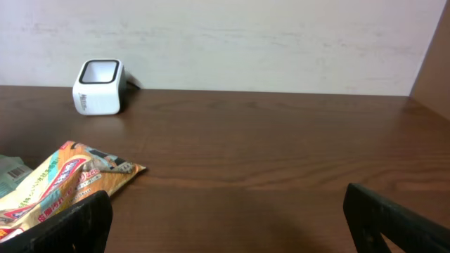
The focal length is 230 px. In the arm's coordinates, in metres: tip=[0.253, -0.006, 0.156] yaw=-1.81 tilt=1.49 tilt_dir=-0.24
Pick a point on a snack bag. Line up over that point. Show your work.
Snack bag: pixel (80, 171)
Spot straight below the gripper: below the image
Gap right in the image ≈ -0.173 m
Gap up in the image ≈ 0.148 m
Image right, in the arm's axes = (cos(yaw), sin(yaw)) = (cos(-1.81), sin(-1.81)) = (-0.237, -0.972)
Image up, in the arm's axes = (-sin(yaw), cos(yaw)) = (0.972, -0.237)
Move = gap right × image right + gap up × image up = -0.173 × (-0.237, -0.972) + 0.148 × (0.972, -0.237) = (0.185, 0.133) m
Goal = tip + move = (0.253, -0.006) + (0.185, 0.133) = (0.438, 0.127) m
Distance to move = √(0.185² + 0.133²) = 0.228 m
Lined up before moving (within 0.02 m)? 0.228 ≥ 0.02, so no
